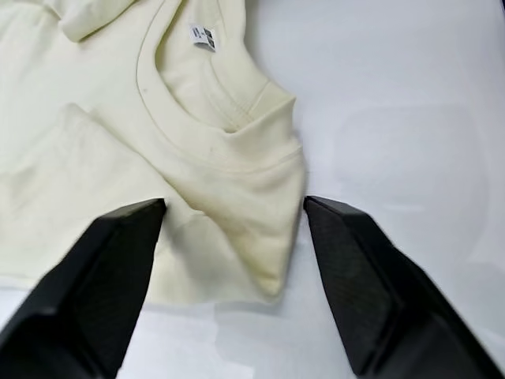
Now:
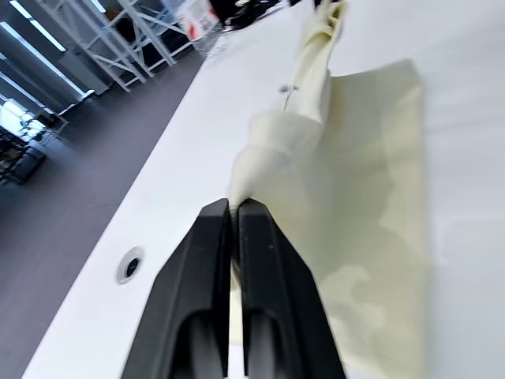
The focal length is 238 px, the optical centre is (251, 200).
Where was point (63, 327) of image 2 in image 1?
out of view
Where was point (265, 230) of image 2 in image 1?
on the gripper
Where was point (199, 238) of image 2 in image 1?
on the gripper
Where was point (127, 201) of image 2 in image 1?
out of view
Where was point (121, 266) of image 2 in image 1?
out of view
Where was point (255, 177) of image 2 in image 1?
moved
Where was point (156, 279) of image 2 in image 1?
on the gripper
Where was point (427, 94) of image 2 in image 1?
out of view
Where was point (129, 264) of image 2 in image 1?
out of view
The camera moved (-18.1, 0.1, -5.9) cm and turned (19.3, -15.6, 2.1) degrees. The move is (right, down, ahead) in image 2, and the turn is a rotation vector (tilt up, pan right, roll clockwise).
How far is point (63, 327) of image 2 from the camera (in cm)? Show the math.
Same point in image 1: out of view, so can't triangulate
Depth ≈ 37.4 cm
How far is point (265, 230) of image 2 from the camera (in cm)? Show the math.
Same point in image 1: it moves with the camera, so can't triangulate
Depth ≈ 6.9 cm
